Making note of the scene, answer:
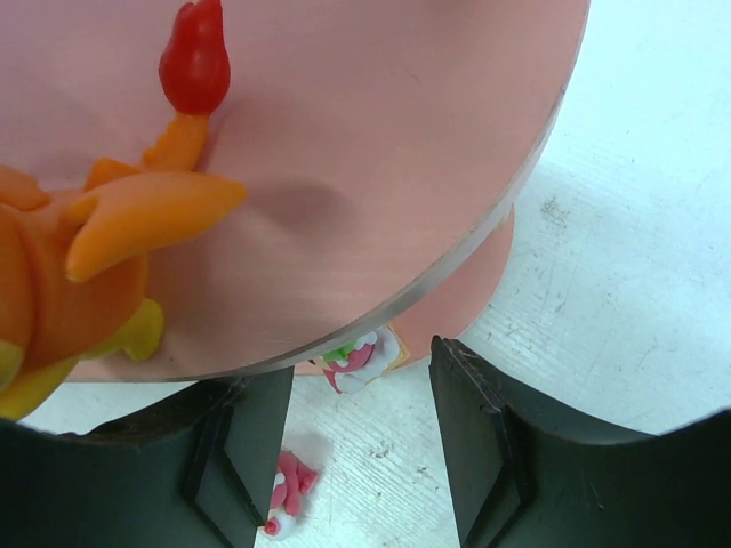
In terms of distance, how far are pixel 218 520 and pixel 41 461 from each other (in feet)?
0.159

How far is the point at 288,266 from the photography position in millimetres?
87

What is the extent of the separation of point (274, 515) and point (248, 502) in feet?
0.537

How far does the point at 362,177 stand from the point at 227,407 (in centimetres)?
5.2

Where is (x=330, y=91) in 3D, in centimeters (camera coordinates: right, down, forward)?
(-0.7, -3.8, 9.3)

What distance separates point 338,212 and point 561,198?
0.719 ft

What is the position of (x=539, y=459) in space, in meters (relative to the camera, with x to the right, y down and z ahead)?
(0.025, 0.027, 0.064)

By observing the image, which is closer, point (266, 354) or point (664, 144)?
point (266, 354)

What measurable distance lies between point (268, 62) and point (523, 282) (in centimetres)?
20.5

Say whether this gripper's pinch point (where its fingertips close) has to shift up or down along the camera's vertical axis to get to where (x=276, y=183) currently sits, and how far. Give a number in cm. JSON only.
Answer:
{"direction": "up", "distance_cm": 3.7}

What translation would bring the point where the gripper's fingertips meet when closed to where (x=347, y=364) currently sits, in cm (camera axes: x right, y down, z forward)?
(-0.4, 2.4, 6.0)

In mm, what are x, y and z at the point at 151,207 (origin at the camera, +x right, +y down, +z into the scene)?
(-32, -10, 67)

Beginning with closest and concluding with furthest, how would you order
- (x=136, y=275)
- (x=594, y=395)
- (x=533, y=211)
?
(x=136, y=275), (x=594, y=395), (x=533, y=211)

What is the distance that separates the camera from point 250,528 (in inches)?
4.08

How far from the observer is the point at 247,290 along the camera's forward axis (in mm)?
88

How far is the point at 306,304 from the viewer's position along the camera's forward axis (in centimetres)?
8.5

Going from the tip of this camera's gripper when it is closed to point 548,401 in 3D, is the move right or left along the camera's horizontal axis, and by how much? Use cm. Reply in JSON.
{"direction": "right", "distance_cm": 4.1}

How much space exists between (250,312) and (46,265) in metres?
0.034

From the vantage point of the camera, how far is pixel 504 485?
79 mm

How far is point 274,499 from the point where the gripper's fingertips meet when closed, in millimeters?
136

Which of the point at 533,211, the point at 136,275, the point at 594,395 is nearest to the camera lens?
the point at 136,275

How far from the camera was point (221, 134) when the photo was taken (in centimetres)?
9.8

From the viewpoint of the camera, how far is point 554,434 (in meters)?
0.069

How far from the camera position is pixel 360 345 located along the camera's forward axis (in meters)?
0.208

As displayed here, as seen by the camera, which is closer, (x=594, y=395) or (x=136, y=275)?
(x=136, y=275)

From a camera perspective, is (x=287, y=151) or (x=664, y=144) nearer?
(x=287, y=151)

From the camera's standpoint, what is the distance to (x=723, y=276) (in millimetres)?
237
